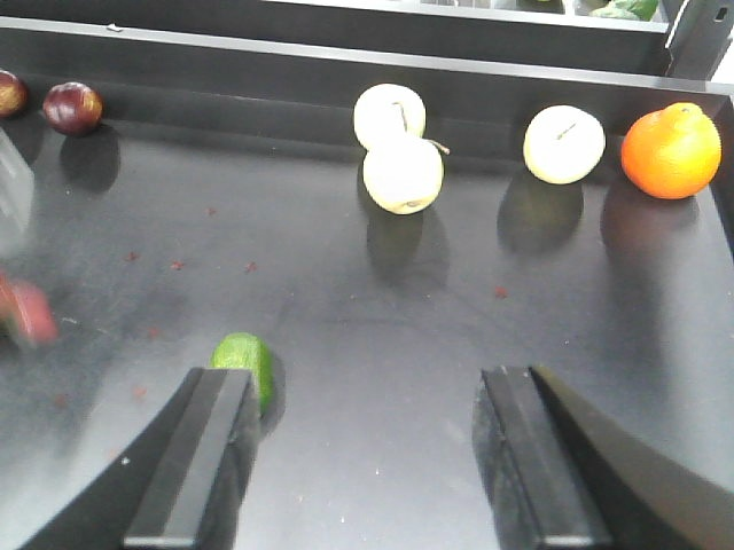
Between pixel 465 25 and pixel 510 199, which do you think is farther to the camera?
pixel 465 25

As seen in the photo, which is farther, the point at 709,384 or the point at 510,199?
the point at 510,199

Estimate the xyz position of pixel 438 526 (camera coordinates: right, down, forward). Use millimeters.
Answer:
(52, 195, 411)

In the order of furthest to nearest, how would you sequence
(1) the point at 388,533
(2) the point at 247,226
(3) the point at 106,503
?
(2) the point at 247,226, (1) the point at 388,533, (3) the point at 106,503

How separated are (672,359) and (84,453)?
0.493 m

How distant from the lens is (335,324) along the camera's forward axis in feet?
1.707

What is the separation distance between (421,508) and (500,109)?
1.540ft

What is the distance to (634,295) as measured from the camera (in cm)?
54.2

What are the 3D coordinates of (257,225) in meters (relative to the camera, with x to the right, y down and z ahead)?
(-0.116, -0.033, 0.599)

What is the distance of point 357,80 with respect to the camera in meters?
0.692

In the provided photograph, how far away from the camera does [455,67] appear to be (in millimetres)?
665

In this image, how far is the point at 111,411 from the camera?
46.4 centimetres

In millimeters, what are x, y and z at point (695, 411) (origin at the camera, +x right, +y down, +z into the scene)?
(268, 127, 467)

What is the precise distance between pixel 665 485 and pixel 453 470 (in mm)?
391

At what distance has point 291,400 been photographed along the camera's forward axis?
47.2cm

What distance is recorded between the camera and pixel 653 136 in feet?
1.924

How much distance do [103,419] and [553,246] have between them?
0.444 m

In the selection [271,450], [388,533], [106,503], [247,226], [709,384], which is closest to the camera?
[106,503]

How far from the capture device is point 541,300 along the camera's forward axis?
1.764 feet

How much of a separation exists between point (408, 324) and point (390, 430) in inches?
4.03

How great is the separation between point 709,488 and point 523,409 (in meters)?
0.030

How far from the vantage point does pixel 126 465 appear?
3.26 inches

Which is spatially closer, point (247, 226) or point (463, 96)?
point (247, 226)
